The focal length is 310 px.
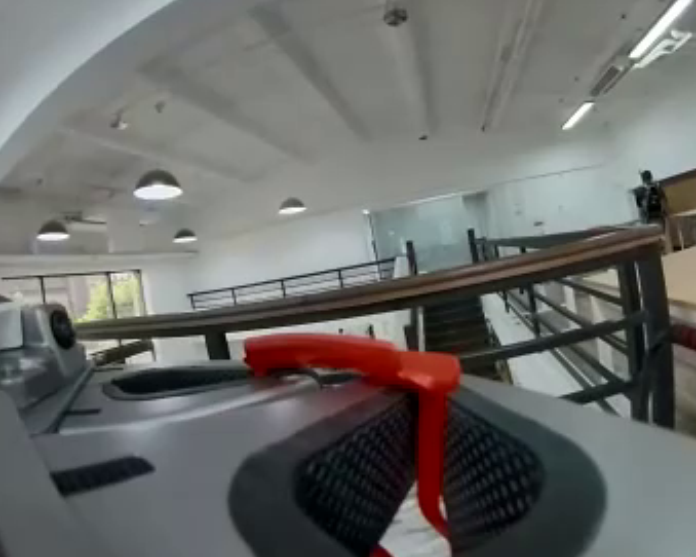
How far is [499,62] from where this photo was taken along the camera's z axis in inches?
125.98

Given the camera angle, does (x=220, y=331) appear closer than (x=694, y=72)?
Yes

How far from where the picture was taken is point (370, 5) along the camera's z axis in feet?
7.98

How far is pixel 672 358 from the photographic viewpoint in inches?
22.23

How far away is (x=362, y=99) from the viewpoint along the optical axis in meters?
4.42

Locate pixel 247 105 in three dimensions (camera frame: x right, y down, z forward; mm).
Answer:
(-1607, -2480, 4243)

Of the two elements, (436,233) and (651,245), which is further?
(436,233)

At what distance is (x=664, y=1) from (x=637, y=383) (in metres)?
4.21

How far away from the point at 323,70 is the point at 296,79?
0.38 m

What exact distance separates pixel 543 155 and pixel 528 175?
1.799 feet

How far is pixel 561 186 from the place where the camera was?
16.567 feet

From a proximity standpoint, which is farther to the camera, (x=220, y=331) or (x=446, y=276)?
(x=220, y=331)

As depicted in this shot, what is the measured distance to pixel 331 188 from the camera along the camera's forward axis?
22.220 ft

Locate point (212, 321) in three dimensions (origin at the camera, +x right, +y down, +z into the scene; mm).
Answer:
(-414, 136, 966)

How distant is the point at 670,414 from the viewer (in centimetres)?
57.2

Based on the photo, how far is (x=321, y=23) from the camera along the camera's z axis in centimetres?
269.1

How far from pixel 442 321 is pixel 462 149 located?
3605 mm
